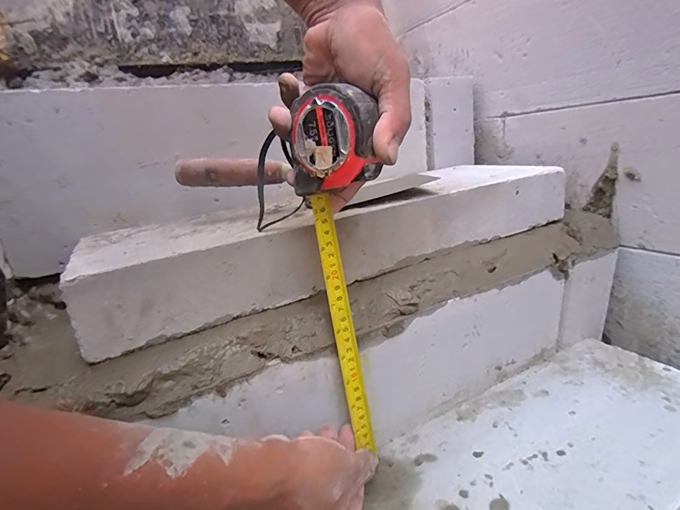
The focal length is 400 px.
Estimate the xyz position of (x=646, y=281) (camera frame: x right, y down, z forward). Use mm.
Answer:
(434, 37, 562)

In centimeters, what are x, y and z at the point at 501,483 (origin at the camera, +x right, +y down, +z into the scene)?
(15.0, 21.2, 36.8)

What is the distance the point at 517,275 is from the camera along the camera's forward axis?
0.465 meters

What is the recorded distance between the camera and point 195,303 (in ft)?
1.150

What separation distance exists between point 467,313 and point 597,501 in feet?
0.636

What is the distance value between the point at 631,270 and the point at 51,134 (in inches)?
30.53

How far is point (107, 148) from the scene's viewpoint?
479 mm

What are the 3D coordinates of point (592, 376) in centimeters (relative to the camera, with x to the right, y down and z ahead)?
(31.6, 15.2, 49.8)

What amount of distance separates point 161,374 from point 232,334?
6.1cm

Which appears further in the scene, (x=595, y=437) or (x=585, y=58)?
(x=585, y=58)

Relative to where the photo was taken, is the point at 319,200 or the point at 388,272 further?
the point at 388,272

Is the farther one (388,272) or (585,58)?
(585,58)

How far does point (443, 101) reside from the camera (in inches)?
27.68

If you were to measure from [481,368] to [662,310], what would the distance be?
0.969 ft

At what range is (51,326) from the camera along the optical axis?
424 millimetres

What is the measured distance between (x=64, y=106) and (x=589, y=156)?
2.302ft

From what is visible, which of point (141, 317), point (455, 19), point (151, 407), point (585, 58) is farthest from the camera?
point (455, 19)

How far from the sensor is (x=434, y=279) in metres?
0.433

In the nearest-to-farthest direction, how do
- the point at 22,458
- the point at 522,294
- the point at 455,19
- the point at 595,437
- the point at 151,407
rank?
the point at 22,458, the point at 151,407, the point at 595,437, the point at 522,294, the point at 455,19

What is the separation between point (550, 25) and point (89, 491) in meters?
0.759

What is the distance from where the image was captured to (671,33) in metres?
0.473

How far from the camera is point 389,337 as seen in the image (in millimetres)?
392

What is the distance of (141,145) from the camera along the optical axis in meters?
0.494
